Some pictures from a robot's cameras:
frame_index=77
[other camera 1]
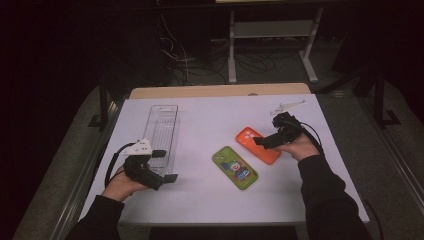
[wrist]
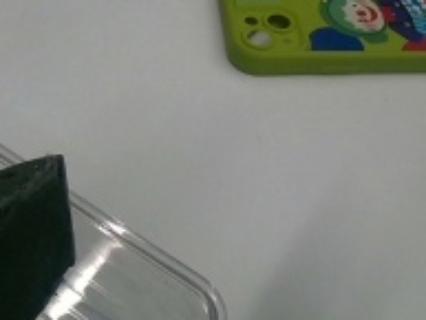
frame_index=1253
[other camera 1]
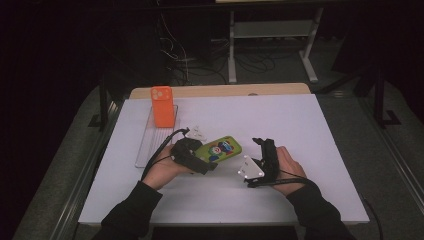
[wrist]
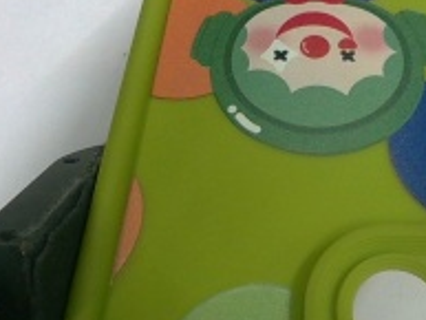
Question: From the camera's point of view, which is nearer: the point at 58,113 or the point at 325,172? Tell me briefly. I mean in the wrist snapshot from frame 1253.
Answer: The closer one is the point at 325,172.

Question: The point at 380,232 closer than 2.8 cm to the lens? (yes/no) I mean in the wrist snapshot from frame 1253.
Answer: No

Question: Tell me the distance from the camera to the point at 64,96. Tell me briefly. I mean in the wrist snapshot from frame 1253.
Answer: Somewhere near 19 cm.

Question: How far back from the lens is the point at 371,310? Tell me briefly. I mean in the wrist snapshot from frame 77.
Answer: About 18 cm from the camera.

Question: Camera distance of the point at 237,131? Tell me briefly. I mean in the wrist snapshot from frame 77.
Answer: Close to 22 cm.

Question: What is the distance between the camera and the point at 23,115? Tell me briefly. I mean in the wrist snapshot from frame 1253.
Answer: Maybe 19 cm.

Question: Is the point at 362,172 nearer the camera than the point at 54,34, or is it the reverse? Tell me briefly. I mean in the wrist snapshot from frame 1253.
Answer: It's the point at 362,172.

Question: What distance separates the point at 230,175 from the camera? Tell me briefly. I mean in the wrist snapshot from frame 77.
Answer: The depth is 21 cm.

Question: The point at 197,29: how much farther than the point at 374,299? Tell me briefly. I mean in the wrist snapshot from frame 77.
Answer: Around 8 cm deeper.

